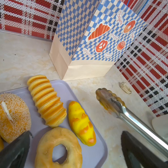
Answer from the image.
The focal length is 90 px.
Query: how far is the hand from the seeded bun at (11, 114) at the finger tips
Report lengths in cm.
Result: 15.1 cm.
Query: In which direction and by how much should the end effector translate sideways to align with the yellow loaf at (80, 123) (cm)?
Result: 1.7 cm to the right.
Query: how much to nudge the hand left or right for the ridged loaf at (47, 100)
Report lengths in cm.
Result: 7.3 cm to the left.
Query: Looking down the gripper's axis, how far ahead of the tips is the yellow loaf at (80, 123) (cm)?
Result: 12.0 cm.
